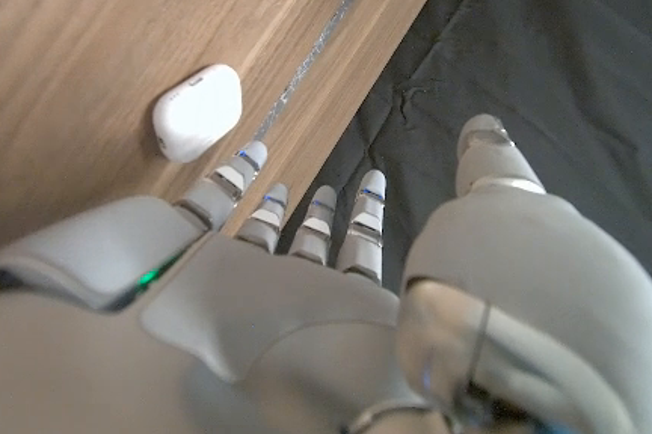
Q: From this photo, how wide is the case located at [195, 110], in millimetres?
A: About 40 millimetres.
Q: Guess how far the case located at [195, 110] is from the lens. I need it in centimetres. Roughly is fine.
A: About 20 centimetres.
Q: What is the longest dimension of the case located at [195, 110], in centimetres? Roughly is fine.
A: About 6 centimetres.
